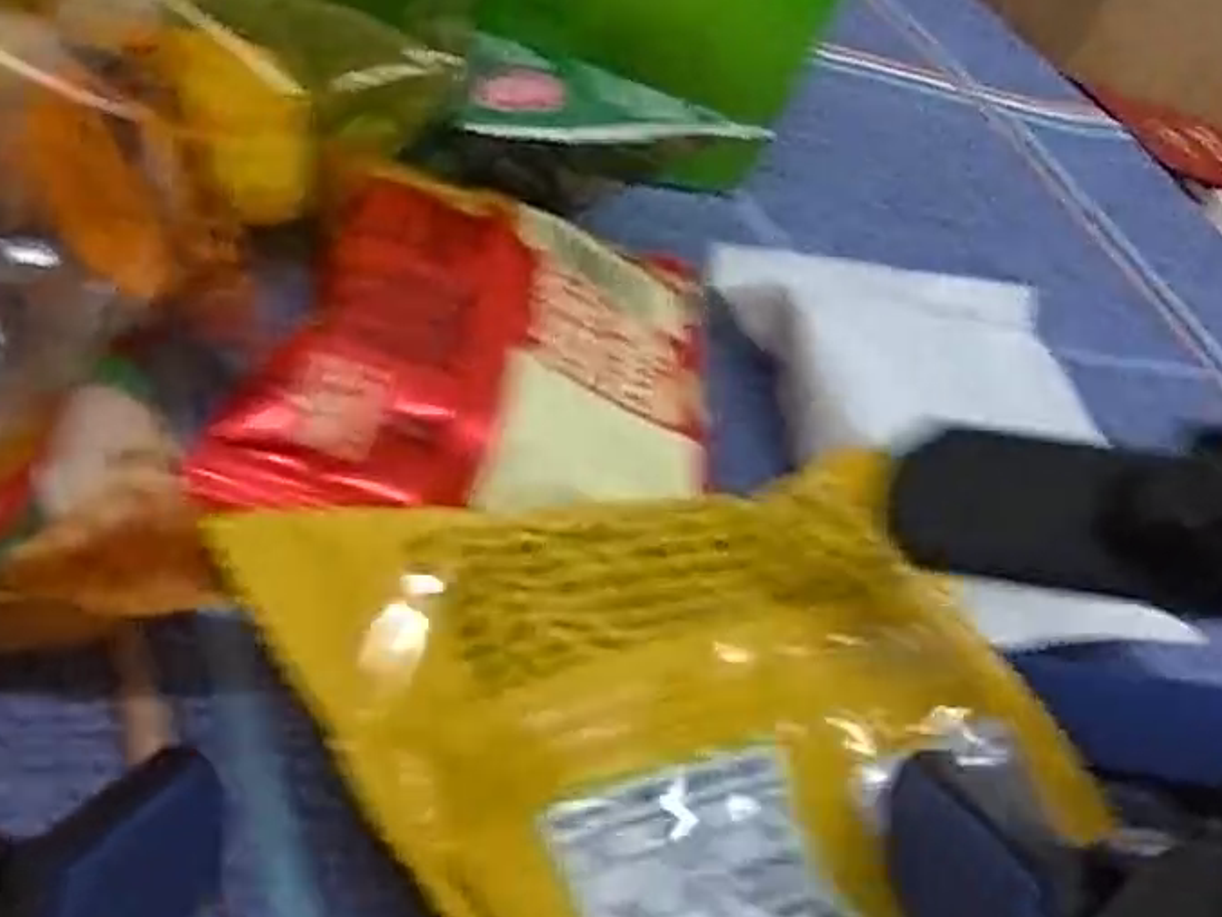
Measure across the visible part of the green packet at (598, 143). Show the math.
True size ≈ 2.5 cm
Opposite edges: (579, 203), (621, 76)
Size in pixels = √((621 − 579)² + (203 − 76)²) = 134 px
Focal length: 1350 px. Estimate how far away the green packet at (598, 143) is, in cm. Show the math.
Depth = focal length × true size ÷ size in pixels = 1350 × 2.5 ÷ 134 = 25.2 cm
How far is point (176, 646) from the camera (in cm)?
17.4
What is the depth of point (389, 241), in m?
0.216
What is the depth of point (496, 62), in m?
0.239
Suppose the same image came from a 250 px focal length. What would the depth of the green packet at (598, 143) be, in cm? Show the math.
Depth = focal length × true size ÷ size in pixels = 250 × 2.5 ÷ 134 = 4.7 cm
